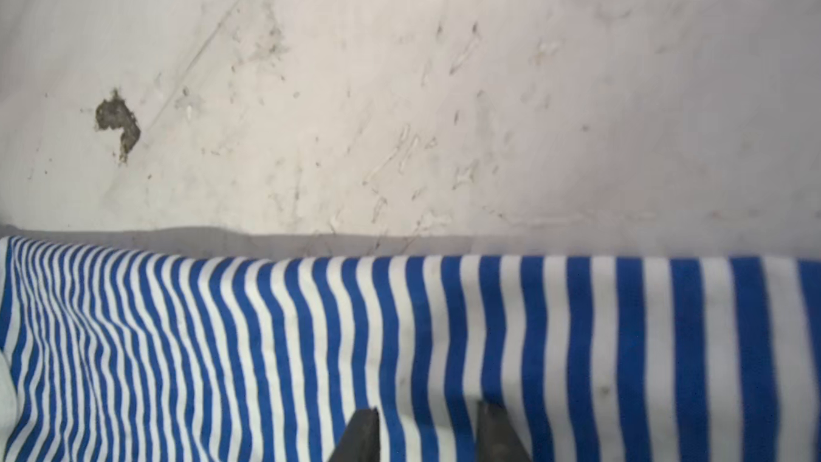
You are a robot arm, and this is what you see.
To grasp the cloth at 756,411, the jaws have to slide right.
